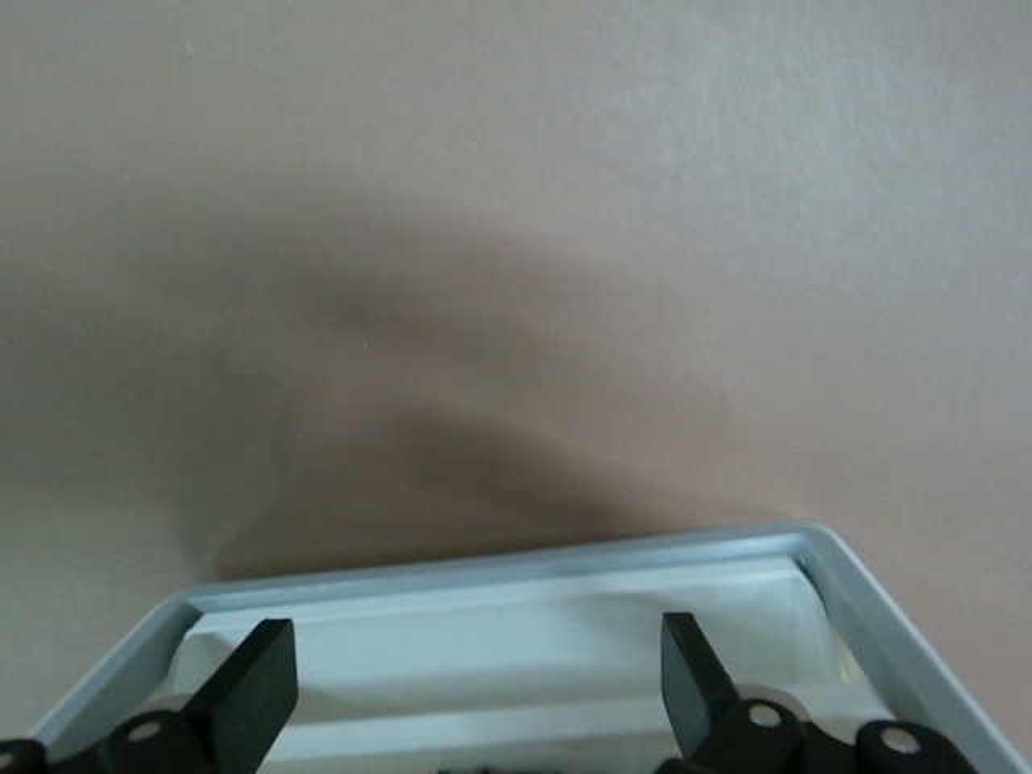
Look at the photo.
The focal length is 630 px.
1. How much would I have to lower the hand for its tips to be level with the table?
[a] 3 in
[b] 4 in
b
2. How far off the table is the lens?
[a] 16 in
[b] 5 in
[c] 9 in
c
